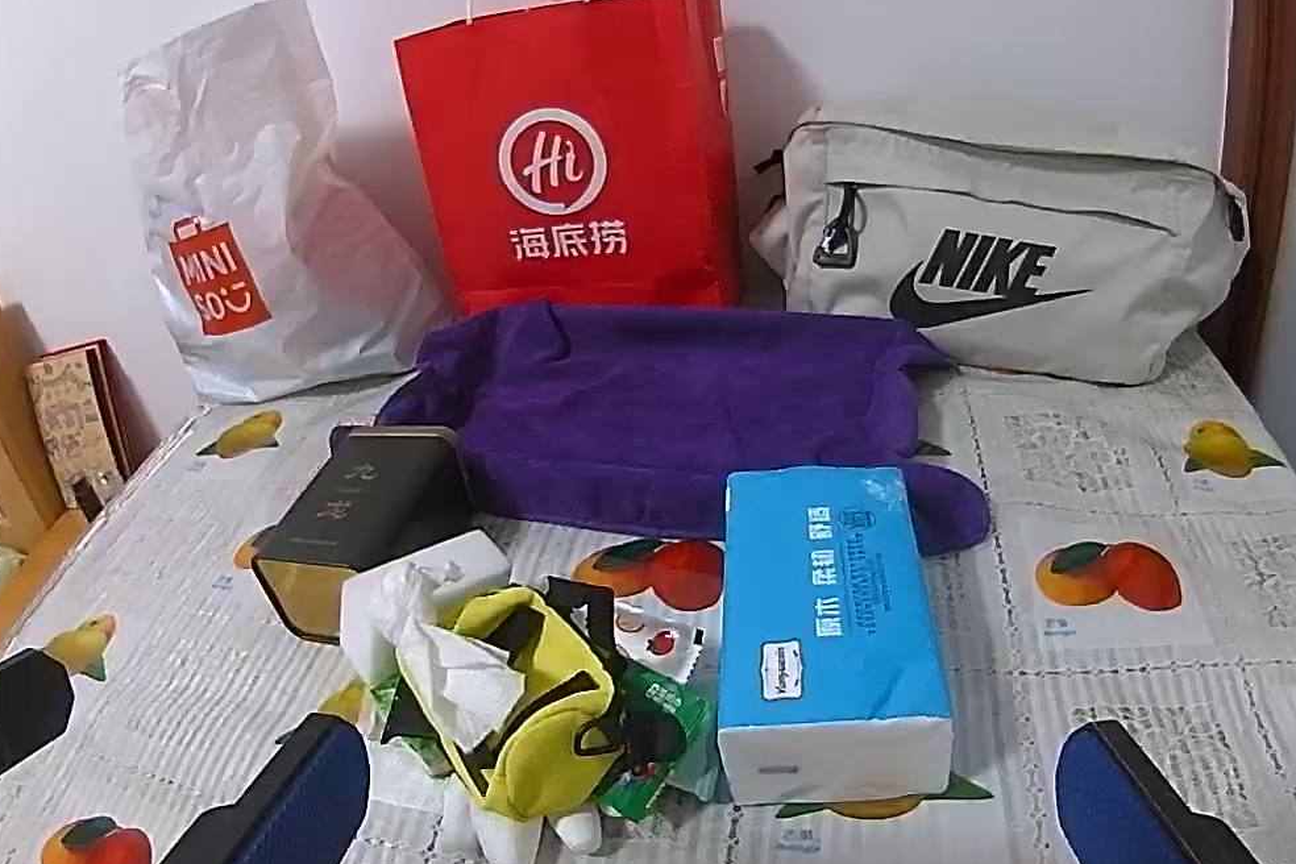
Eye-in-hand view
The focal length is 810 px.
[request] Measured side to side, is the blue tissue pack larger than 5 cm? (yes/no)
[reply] yes
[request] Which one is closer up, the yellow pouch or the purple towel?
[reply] yellow pouch
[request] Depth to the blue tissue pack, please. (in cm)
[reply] 29.4
